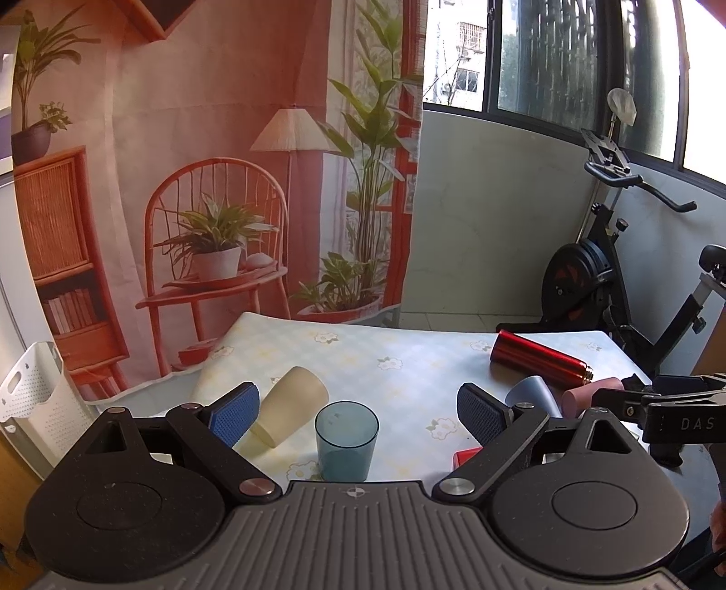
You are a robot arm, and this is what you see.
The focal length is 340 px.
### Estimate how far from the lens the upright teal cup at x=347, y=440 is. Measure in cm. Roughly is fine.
34 centimeters

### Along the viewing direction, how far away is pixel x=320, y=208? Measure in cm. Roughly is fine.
97 centimeters

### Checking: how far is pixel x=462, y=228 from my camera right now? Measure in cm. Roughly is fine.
148 centimeters

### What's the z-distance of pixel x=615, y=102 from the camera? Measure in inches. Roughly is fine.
42 inches

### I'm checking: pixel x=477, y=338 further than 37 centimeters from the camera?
yep

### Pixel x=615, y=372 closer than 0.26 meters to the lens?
nope

